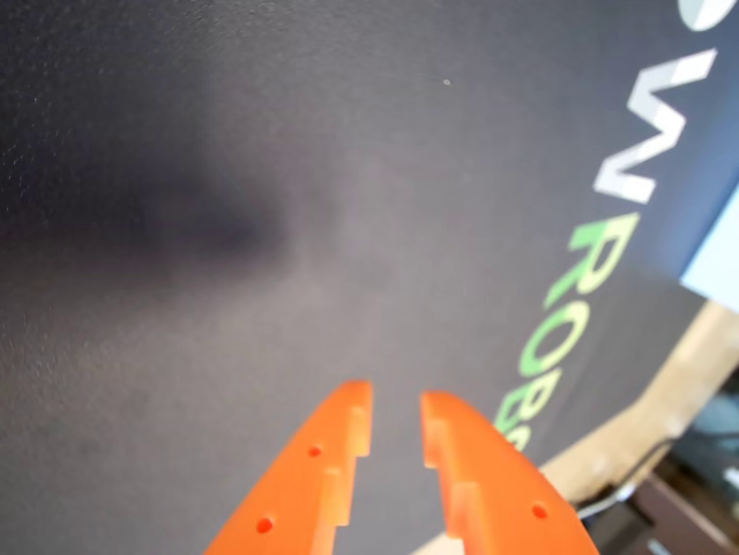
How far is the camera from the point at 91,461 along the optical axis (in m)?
0.13

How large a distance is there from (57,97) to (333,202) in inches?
3.71

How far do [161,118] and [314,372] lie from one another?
0.14m

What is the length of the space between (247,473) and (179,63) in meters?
0.21

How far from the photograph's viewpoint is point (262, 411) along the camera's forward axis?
165mm

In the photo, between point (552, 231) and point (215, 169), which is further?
point (552, 231)

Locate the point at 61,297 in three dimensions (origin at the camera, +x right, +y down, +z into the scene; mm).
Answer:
(-109, 7, 102)

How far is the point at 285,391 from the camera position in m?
0.17

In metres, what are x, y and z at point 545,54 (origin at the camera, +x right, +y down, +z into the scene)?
(0.100, -0.120, 0.152)

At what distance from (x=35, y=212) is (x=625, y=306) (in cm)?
49.6

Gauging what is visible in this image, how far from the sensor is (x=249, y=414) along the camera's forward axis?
162mm

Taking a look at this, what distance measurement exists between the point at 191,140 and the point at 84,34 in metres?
0.04

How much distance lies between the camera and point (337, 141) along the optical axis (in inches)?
4.82

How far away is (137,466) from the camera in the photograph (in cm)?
14.4

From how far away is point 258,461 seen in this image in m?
0.18

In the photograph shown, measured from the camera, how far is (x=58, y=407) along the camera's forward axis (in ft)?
0.38

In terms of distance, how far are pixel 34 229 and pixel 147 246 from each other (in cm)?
3.1

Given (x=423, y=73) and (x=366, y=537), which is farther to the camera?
(x=366, y=537)

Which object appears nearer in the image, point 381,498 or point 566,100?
point 566,100

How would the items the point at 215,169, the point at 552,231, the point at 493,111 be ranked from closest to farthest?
the point at 215,169, the point at 493,111, the point at 552,231

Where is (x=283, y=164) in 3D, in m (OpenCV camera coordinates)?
(-0.032, -0.046, 0.117)

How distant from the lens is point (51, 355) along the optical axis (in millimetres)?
108

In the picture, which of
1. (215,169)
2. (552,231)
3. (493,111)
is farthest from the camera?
(552,231)
